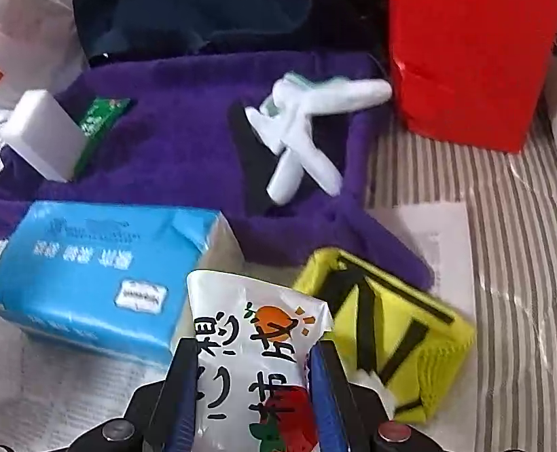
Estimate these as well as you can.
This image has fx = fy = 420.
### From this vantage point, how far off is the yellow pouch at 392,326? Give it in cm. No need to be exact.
21 centimetres

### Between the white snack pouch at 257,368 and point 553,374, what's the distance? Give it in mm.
193 millimetres

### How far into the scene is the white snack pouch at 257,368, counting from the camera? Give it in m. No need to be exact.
0.11 metres

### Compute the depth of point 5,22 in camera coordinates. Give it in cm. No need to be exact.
38 centimetres

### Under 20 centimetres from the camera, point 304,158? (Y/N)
N

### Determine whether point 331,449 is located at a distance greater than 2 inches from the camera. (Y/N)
Y

